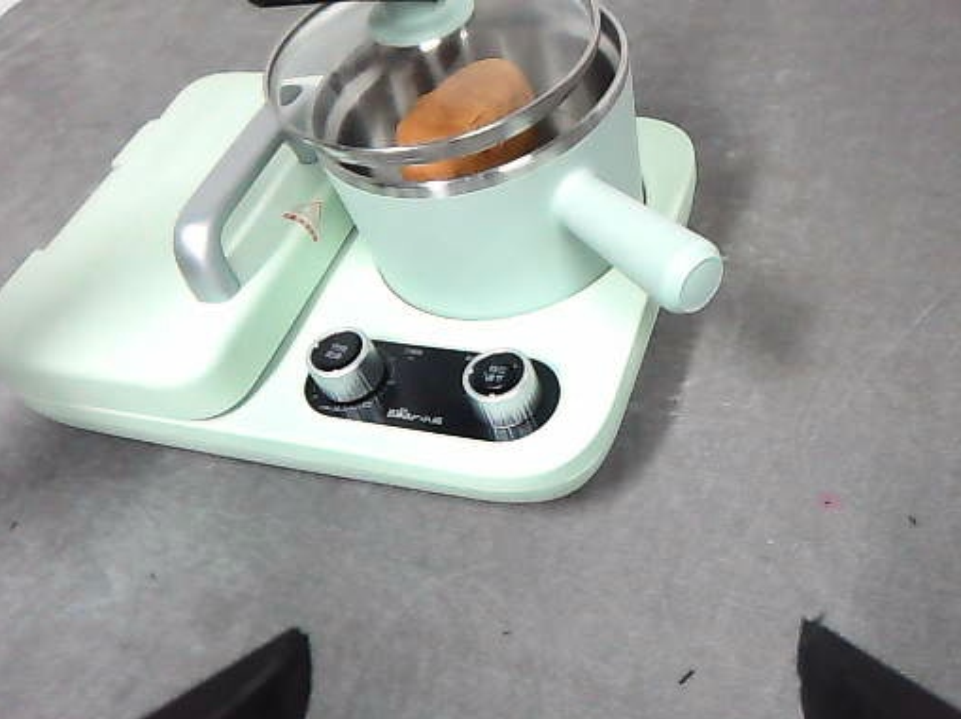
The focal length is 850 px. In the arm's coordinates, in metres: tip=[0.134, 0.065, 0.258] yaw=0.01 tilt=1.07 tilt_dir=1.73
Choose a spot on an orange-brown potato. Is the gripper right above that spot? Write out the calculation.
Orange-brown potato: at (467, 104)
Spot straight below the gripper: below the image
Error right in the image ≈ -0.066 m
Error up in the image ≈ 0.321 m
Image right, in the arm's axes = (cos(yaw), sin(yaw)) = (cos(0.01), sin(0.01)) = (1.000, 0.010)
Image up, in the arm's axes = (-sin(yaw), cos(yaw)) = (-0.010, 1.000)
Move = error right × image right + error up × image up = -0.066 × (1.000, 0.010) + 0.321 × (-0.010, 1.000) = (-0.069, 0.320) m
Goal = tip + move = (0.134, 0.065) + (-0.069, 0.320) = (0.065, 0.385) m
Distance to move = √((-0.069)² + 0.320²) = 0.327 m
Lined up (within 0.02 m)? 0.327 ≥ 0.02, so no
